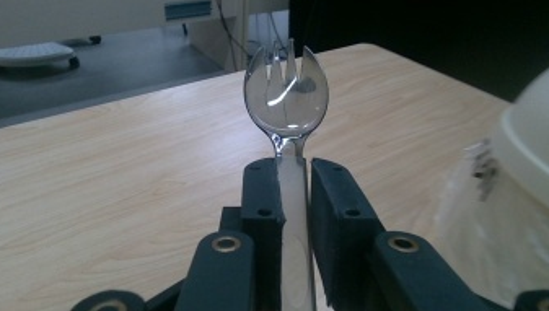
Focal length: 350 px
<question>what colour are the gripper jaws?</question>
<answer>The gripper jaws are a dark blue-green, close to black.</answer>
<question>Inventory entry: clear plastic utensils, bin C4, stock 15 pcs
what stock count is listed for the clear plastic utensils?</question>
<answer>15 pcs</answer>
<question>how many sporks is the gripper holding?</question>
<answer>one</answer>
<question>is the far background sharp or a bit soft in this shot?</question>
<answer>a bit soft</answer>
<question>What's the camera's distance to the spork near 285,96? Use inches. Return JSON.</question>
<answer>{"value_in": 6}</answer>
